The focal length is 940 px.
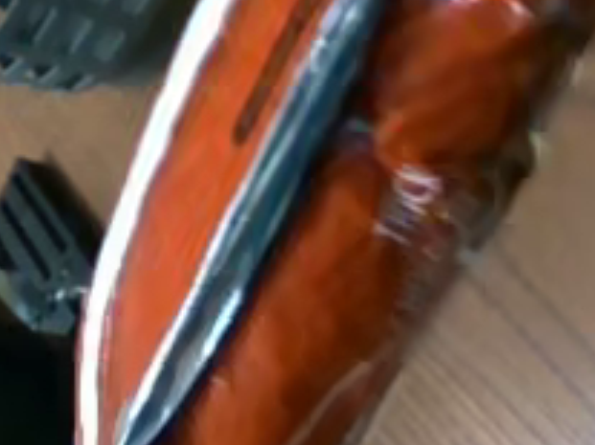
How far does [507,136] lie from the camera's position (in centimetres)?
6.6

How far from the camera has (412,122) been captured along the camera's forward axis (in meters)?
0.07

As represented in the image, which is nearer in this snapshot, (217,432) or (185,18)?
(217,432)

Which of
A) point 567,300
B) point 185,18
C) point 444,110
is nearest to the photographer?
point 444,110

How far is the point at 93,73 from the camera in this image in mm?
485

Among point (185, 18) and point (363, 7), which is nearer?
point (363, 7)

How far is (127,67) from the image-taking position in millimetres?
502

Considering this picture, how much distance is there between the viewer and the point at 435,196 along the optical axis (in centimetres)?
6.6

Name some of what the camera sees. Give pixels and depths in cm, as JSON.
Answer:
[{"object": "packet", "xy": [418, 93], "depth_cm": 6.5}]

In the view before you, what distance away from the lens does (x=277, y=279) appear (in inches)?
2.64

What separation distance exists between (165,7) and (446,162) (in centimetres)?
43.7

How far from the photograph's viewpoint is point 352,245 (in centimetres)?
6.6

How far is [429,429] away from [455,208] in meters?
0.32

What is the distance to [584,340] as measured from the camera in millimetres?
338

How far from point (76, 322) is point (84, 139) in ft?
0.44

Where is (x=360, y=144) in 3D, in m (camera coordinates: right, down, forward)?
(0.004, -0.005, 0.066)

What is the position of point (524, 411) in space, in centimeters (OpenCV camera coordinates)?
(7.7, 6.7, 34.6)
